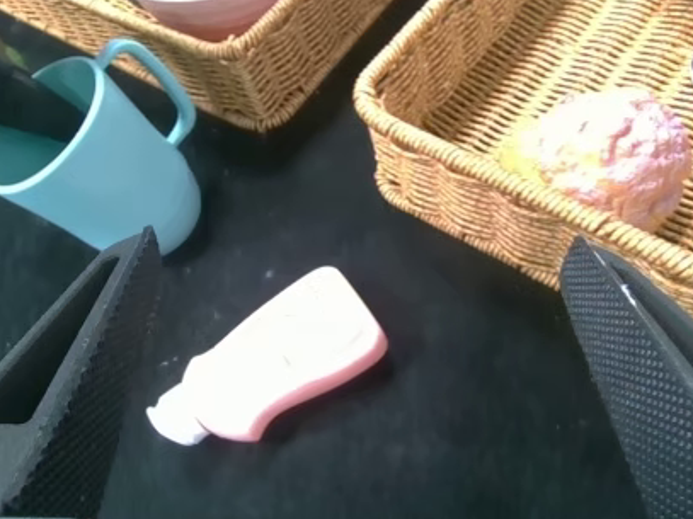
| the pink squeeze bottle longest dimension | 0.113 metres |
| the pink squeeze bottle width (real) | 0.046 metres |
